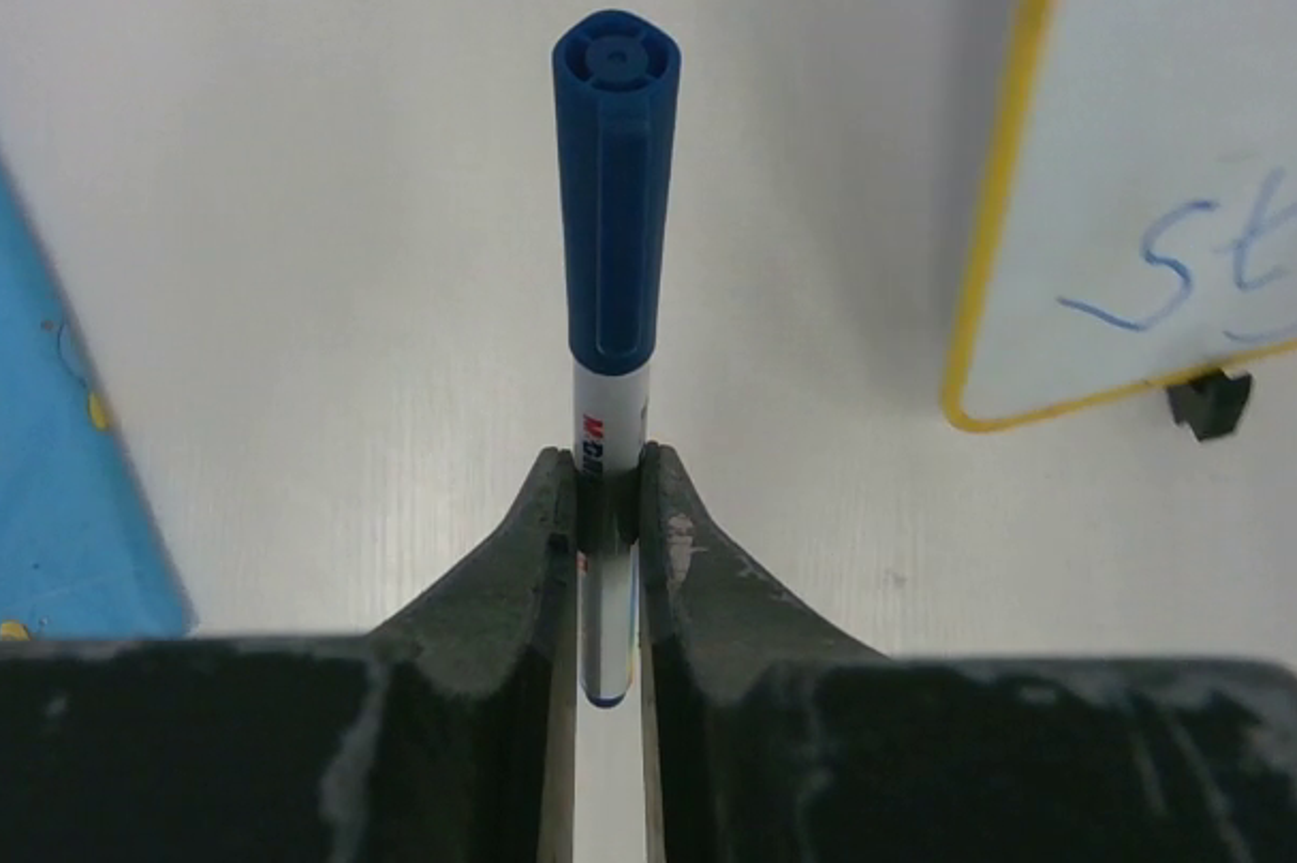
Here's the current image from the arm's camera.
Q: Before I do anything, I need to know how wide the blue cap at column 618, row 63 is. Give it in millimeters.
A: 10mm
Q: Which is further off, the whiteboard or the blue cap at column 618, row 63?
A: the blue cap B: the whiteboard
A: B
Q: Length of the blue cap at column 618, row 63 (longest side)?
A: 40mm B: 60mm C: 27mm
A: A
